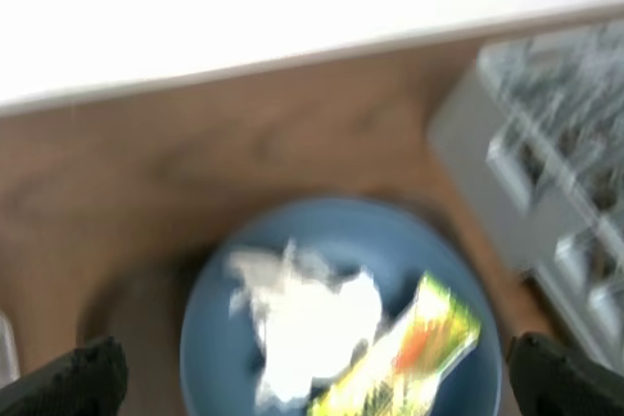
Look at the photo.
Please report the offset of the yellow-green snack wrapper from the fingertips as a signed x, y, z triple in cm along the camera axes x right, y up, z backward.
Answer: (3.9, -9.6, -17.7)
